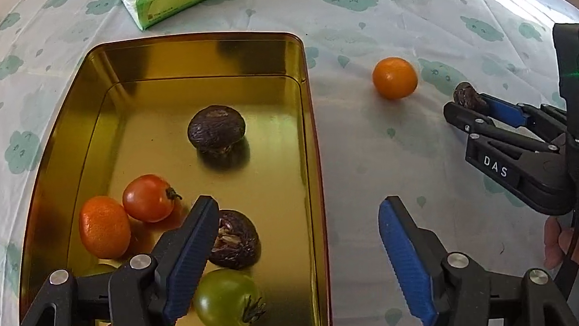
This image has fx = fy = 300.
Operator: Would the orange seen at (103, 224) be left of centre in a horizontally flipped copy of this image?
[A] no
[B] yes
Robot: [A] no
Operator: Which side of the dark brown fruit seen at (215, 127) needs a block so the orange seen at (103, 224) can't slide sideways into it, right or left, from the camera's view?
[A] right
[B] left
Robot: [B] left
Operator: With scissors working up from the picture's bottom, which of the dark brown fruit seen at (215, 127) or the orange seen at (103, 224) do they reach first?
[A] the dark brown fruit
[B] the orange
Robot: [B] the orange
